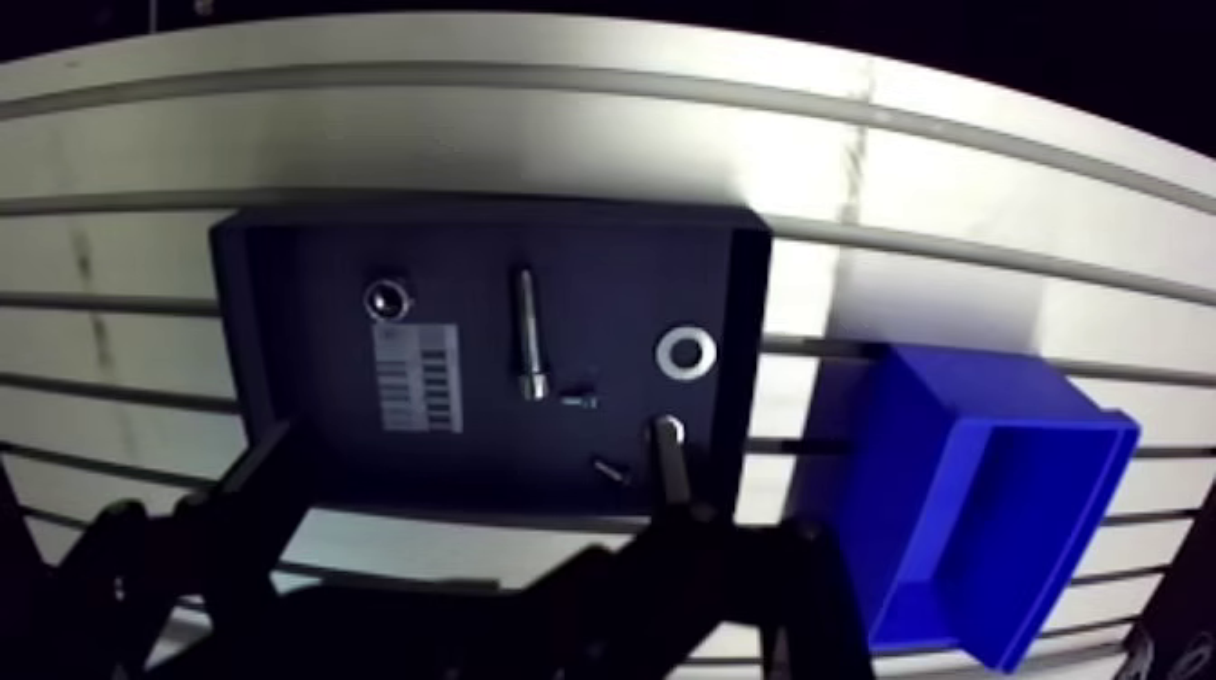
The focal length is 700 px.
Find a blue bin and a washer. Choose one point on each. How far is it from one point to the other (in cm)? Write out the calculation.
Blue bin: at (990, 453), depth ~ 30.9 cm
Washer: at (686, 333), depth ~ 27.3 cm
Offset across the image ~ 17.3 cm
Depth offset = 30.9 - 27.3 = 3.6 cm
Total distance = sqrt(offset across the image**2 + depth offset**2) = sqrt(17.3**2 + 3.6**2) = 17.7 cm
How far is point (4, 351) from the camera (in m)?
0.282
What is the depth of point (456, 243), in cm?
25.9
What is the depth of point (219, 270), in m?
0.236
